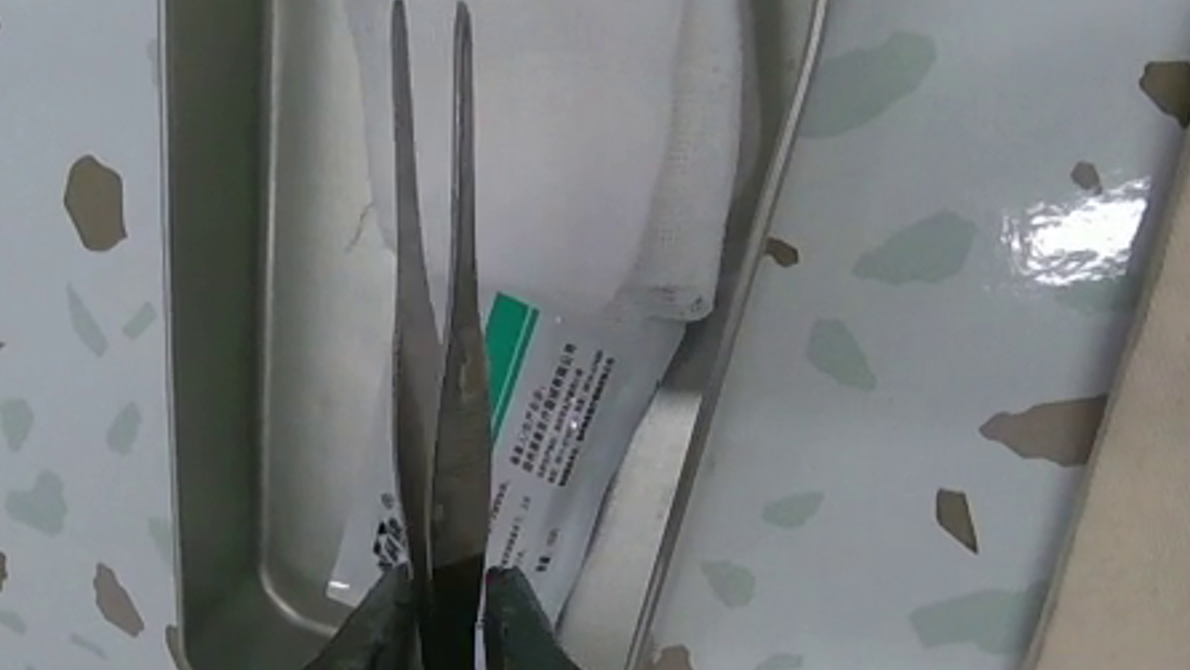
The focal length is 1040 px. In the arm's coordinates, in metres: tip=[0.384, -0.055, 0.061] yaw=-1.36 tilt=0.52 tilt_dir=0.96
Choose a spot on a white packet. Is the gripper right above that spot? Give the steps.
White packet: at (572, 383)
Where the gripper would land: (550, 448)
Offset right in the picture ≈ 0.004 m
Offset up in the picture ≈ 0.013 m
Picture right, in the arm's axes = (cos(yaw), sin(yaw)) = (cos(-1.36), sin(-1.36)) = (0.209, -0.978)
Picture up, in the arm's axes = (-sin(yaw), cos(yaw)) = (0.978, 0.209)
Move = offset right × picture right + offset up × picture up = 0.004 × (0.209, -0.978) + 0.013 × (0.978, 0.209) = (0.014, -0.001) m
Target = tip + move = (0.384, -0.055) + (0.014, -0.001) = (0.398, -0.056) m
Length of the move = √(0.014² + (-0.001)²) = 0.014 m
Lined up (within 0.02 m)? 0.014 < 0.02, so yes
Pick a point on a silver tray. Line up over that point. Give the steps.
Silver tray: at (276, 257)
Where the gripper would land: (550, 448)
Offset right in the picture ≈ -0.054 m
Offset up in the picture ≈ 0.027 m
Picture right, in the arm's axes = (cos(yaw), sin(yaw)) = (cos(-1.36), sin(-1.36)) = (0.209, -0.978)
Picture up, in the arm's axes = (-sin(yaw), cos(yaw)) = (0.978, 0.209)
Move = offset right × picture right + offset up × picture up = -0.054 × (0.209, -0.978) + 0.027 × (0.978, 0.209) = (0.015, 0.058) m
Target = tip + move = (0.384, -0.055) + (0.015, 0.058) = (0.399, 0.003) m
Length of the move = √(0.015² + 0.058²) = 0.060 m
Lined up before the move (within 0.02 m)? 0.060 ≥ 0.02, so no
